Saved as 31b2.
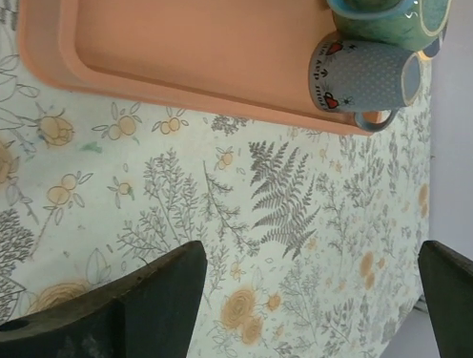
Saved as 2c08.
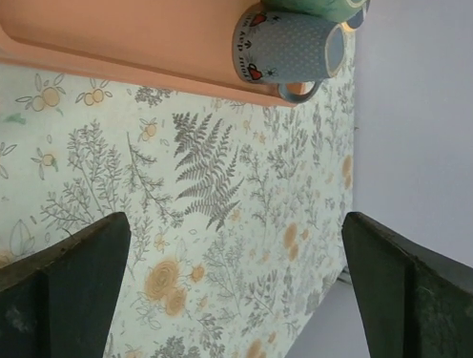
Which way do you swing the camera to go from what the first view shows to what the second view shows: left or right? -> right
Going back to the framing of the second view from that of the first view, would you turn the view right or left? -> right
